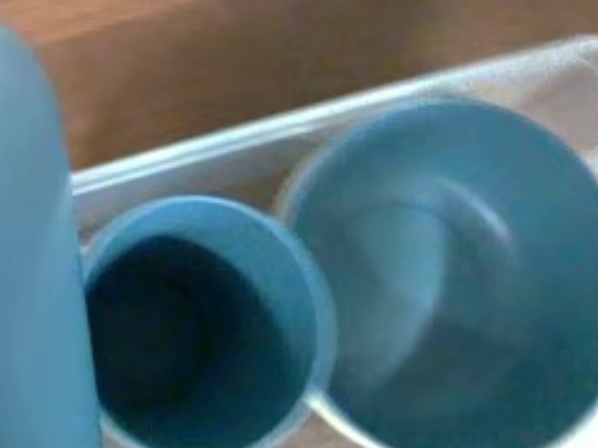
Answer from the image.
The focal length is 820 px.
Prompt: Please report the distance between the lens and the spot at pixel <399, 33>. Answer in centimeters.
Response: I'd say 50.8cm.

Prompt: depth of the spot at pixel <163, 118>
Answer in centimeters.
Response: I'd estimate 45.9cm.

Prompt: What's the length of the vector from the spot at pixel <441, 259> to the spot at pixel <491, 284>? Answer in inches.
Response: Straight line: 1.1in.

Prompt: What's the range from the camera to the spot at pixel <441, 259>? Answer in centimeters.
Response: It's about 46.3cm away.

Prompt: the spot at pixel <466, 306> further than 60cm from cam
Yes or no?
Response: no

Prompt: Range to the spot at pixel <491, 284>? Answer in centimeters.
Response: The camera is 46.2cm from the spot at pixel <491, 284>.

